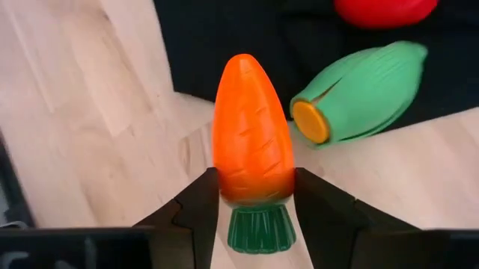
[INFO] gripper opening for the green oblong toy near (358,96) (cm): 4.8
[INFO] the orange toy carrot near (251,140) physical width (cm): 3.3
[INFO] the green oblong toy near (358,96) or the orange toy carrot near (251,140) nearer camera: orange toy carrot
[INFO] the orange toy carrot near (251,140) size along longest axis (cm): 8.5
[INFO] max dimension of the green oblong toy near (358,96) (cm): 8.1
